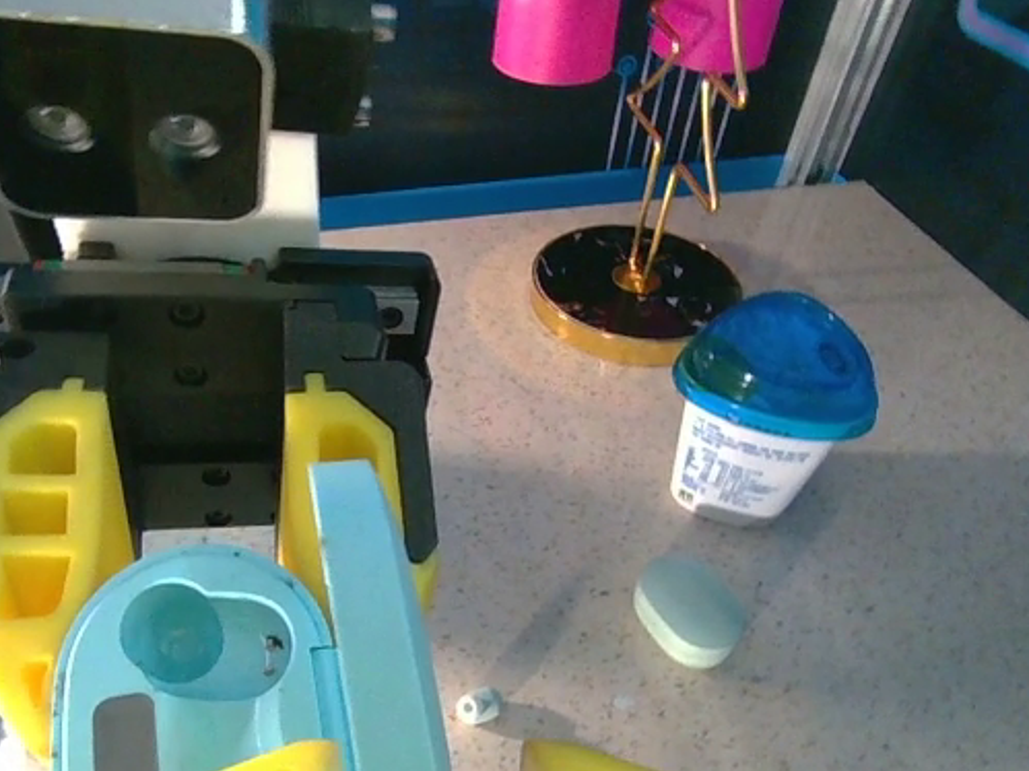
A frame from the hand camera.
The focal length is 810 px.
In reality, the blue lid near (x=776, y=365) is 0.090m wide.
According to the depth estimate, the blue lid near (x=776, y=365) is 0.403m from the camera.
